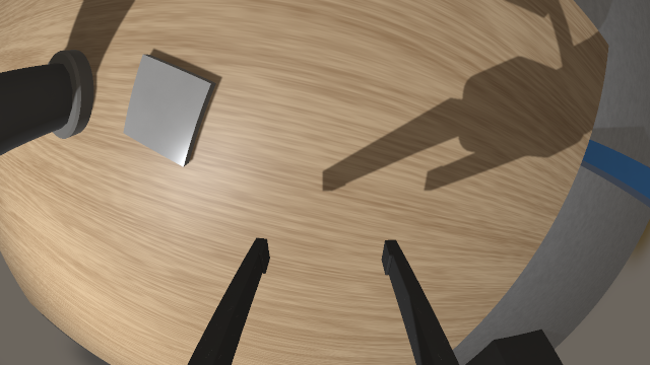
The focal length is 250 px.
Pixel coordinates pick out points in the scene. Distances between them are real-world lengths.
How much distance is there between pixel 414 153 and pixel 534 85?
0.14 m

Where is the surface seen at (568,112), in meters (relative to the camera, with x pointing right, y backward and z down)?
(0.246, -0.157, -0.072)

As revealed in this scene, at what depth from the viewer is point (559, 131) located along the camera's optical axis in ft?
0.54

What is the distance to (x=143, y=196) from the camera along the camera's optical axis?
19.1 centimetres

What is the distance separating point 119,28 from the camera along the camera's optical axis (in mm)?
129

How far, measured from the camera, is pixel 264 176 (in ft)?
0.60

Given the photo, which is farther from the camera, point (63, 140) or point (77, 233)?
point (77, 233)

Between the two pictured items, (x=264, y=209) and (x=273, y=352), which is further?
(x=273, y=352)

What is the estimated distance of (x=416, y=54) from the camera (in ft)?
0.48

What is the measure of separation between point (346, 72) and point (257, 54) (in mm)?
62

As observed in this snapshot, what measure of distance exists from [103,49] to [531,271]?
195.3 centimetres

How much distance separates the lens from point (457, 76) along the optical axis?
0.15 meters

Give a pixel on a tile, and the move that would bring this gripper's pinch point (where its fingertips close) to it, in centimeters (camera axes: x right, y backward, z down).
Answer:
[167,107], offset (-11.7, -1.1, -9.5)

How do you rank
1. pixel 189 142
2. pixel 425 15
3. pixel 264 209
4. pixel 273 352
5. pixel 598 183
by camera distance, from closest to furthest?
pixel 425 15, pixel 189 142, pixel 264 209, pixel 273 352, pixel 598 183

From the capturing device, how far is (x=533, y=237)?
0.22 m

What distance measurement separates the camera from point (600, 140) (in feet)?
2.55

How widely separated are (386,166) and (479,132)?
8.4 cm

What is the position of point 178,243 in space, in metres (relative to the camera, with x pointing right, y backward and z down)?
(-0.146, -0.212, 0.061)
